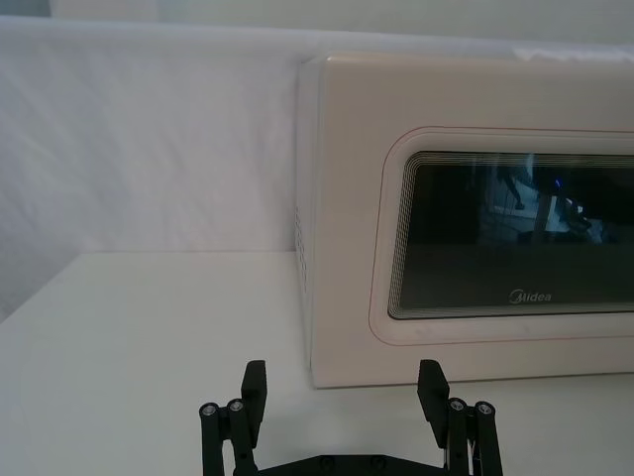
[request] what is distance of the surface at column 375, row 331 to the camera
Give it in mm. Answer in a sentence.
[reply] The image puts the surface at column 375, row 331 at a depth of 286 mm.
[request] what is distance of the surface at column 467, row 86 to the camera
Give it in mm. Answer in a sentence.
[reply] The image puts the surface at column 467, row 86 at a depth of 222 mm.
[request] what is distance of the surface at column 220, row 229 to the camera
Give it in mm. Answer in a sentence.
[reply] The image puts the surface at column 220, row 229 at a depth of 554 mm.
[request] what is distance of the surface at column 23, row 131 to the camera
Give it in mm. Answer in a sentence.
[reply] The image puts the surface at column 23, row 131 at a depth of 475 mm.
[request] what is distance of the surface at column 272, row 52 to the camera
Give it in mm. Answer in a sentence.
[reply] The image puts the surface at column 272, row 52 at a depth of 470 mm.
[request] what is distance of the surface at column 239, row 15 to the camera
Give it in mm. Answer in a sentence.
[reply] The image puts the surface at column 239, row 15 at a depth of 498 mm.
